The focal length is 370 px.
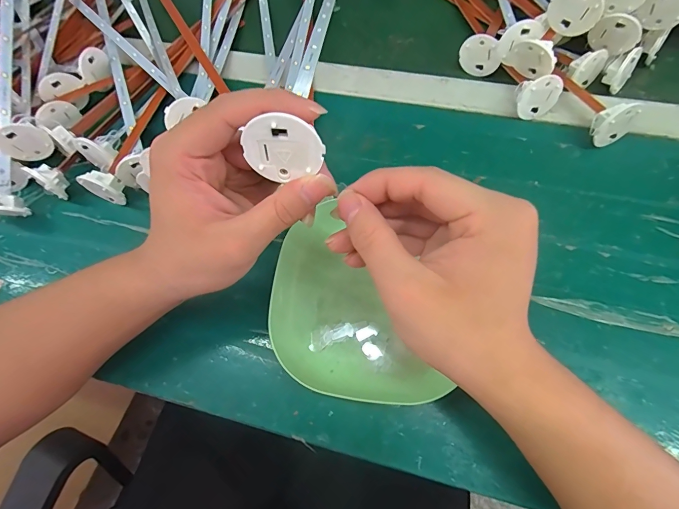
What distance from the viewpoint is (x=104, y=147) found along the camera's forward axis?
0.330 meters

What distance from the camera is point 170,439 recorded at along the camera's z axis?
0.466 meters

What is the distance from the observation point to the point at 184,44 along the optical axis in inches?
15.28

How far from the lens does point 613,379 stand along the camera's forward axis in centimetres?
24.9

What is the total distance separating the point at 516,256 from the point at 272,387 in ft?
0.634

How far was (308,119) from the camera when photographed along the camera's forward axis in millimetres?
164

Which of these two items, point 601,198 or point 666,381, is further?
point 601,198

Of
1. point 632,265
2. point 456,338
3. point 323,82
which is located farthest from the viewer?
point 323,82

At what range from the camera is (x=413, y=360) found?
10.26 inches

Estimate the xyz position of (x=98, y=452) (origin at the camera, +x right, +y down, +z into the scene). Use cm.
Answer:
(-28.7, 23.5, 44.0)

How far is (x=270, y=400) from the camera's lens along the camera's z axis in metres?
0.264

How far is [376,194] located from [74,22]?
46.1cm

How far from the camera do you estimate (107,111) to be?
0.359 meters

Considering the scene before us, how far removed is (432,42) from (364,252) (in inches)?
12.88

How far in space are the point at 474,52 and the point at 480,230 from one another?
0.924 ft

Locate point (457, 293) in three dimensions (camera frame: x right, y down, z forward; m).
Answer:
(0.048, 0.016, 0.152)

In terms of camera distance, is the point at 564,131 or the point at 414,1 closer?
the point at 564,131

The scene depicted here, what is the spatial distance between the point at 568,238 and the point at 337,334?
7.62 inches

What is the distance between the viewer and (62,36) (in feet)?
1.293

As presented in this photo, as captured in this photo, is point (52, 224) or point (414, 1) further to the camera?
point (414, 1)

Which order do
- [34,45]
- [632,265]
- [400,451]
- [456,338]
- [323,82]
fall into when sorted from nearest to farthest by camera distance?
[456,338], [400,451], [632,265], [323,82], [34,45]

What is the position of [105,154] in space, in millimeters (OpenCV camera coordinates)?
(-212, -91, 335)

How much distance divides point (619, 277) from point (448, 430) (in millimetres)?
170
